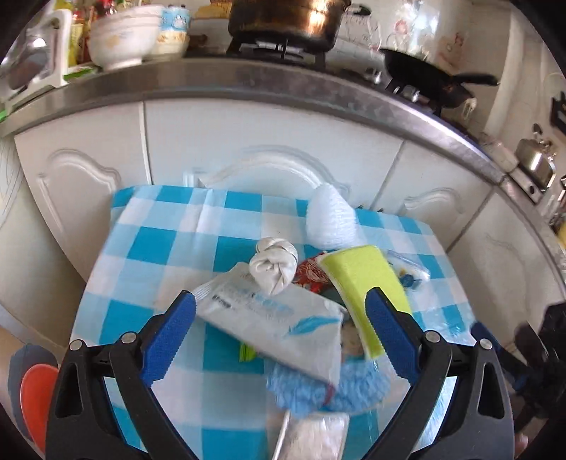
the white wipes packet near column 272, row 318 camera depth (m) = 0.171
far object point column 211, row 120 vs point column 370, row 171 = point column 370, row 171
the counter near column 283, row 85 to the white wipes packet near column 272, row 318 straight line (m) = 0.247
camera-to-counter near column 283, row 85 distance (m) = 0.213
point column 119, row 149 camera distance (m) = 0.256
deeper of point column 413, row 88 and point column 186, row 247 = point column 413, row 88
